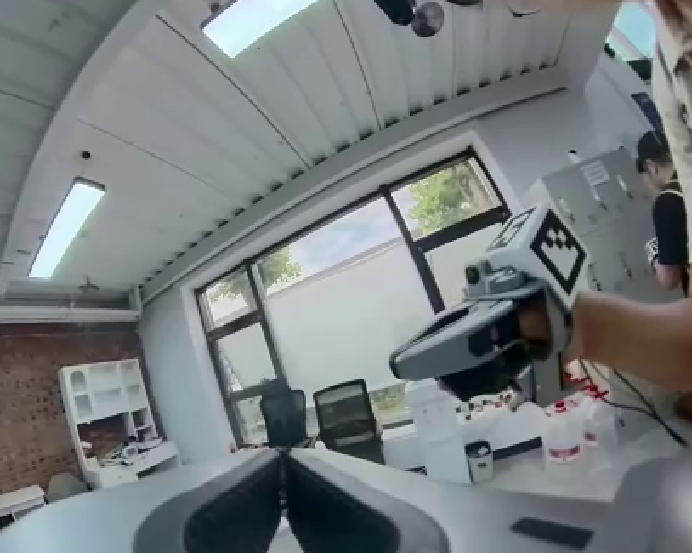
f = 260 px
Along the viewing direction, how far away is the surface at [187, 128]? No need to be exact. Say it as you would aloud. One hundred forty centimetres
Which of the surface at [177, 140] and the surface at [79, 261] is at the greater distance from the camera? The surface at [79, 261]
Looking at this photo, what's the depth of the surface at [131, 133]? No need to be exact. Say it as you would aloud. One hundred eighteen centimetres
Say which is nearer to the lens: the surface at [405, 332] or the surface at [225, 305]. The surface at [405, 332]
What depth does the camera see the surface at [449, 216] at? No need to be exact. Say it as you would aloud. Two hundred fifty-one centimetres
